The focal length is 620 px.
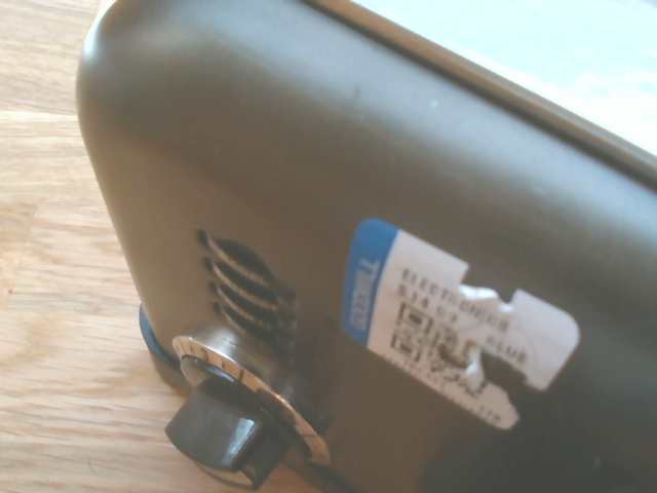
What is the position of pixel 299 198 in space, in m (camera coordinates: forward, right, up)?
(0.093, -0.005, 0.006)

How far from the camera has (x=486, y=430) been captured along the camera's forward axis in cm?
10.6

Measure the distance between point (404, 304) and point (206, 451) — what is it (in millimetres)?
94

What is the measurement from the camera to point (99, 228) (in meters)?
0.277

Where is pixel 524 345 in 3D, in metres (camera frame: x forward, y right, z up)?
(0.085, 0.026, -0.014)

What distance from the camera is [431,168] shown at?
8.3cm

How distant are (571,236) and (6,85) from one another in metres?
0.310

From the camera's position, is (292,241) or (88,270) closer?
(292,241)

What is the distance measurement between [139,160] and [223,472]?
8.9cm

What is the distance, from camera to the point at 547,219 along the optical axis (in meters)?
0.079

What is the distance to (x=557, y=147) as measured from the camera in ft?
0.267

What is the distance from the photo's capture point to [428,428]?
120mm

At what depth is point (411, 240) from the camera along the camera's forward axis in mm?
86

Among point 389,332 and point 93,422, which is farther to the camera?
point 93,422

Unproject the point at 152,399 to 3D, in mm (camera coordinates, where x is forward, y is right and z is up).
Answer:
(243, -69, -62)

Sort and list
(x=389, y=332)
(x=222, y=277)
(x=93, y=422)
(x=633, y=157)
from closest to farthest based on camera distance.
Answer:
(x=633, y=157) < (x=389, y=332) < (x=222, y=277) < (x=93, y=422)

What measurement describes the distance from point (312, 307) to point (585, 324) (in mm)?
48

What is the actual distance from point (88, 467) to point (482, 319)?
19.4 centimetres

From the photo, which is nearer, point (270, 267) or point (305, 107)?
point (305, 107)

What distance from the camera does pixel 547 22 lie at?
0.090m

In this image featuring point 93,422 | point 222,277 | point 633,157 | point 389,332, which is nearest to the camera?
point 633,157

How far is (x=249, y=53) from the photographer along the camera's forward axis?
0.303 ft

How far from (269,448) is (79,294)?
0.135 m
